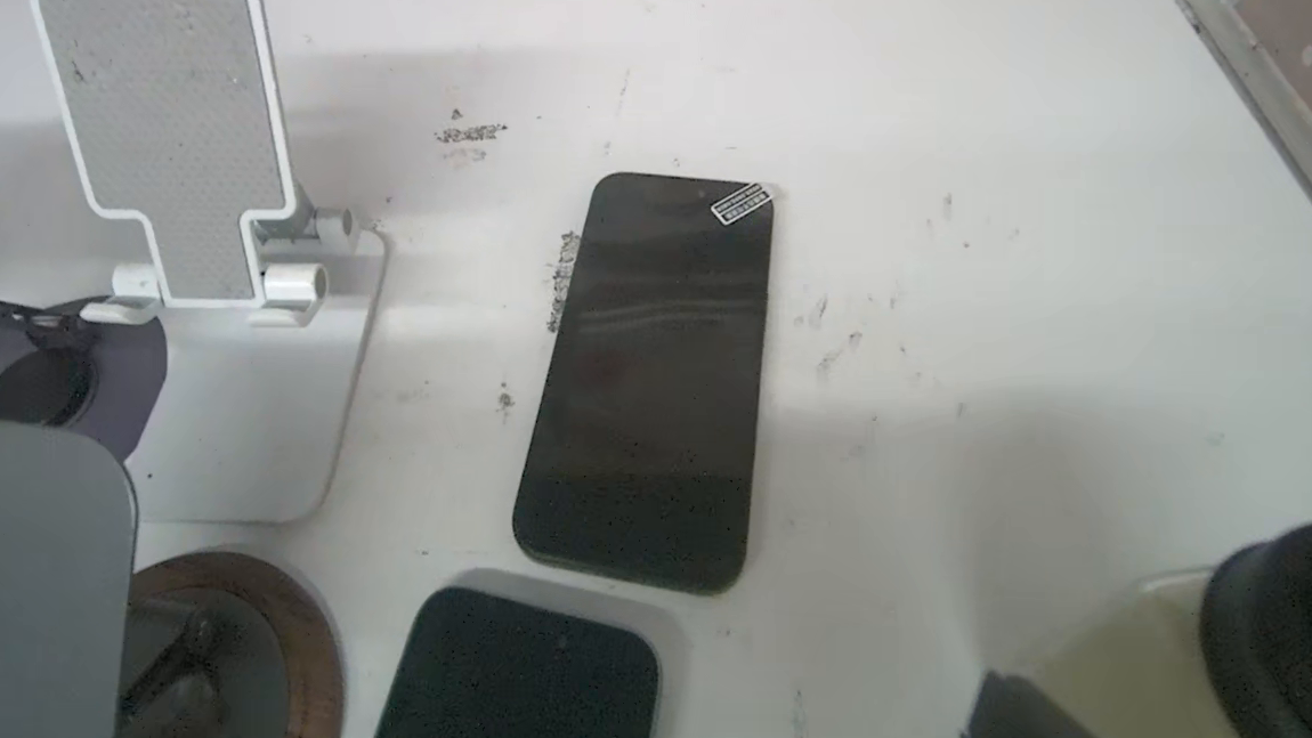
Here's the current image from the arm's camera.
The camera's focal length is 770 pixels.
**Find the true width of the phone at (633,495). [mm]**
About 71 millimetres.

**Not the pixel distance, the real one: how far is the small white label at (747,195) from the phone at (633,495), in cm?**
Around 12.1 centimetres.

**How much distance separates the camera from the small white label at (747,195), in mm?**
That's 300 millimetres.

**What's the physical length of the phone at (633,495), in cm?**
14.5 centimetres end to end.

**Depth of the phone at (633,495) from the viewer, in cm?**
Looks like 23.8 centimetres.

